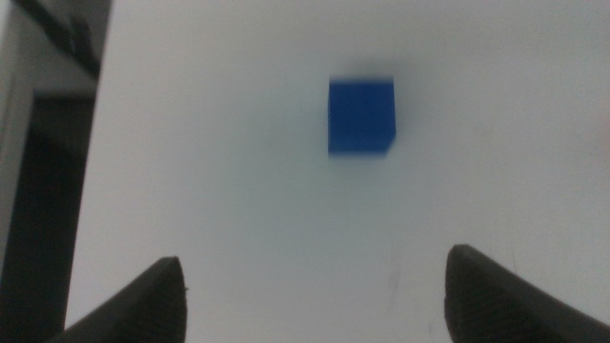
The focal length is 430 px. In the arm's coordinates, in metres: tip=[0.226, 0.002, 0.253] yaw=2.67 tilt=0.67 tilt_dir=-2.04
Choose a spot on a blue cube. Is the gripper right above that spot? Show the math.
Blue cube: at (362, 116)
Spot straight below the gripper: (320, 290)
Offset right in the image ≈ 0.036 m
Offset up in the image ≈ 0.116 m
Image right, in the arm's axes = (cos(yaw), sin(yaw)) = (cos(2.67), sin(2.67)) = (-0.891, 0.454)
Image up, in the arm's axes = (-sin(yaw), cos(yaw)) = (-0.454, -0.891)
Move = offset right · image right + offset up · image up = 0.036 · (-0.891, 0.454) + 0.116 · (-0.454, -0.891) = (-0.085, -0.087) m
Target = tip + move = (0.226, 0.002) + (-0.085, -0.087) = (0.141, -0.085) m
Length of the move = √((-0.085)² + (-0.087)²) = 0.122 m
Lined up (within 0.02 m)? 0.122 ≥ 0.02, so no
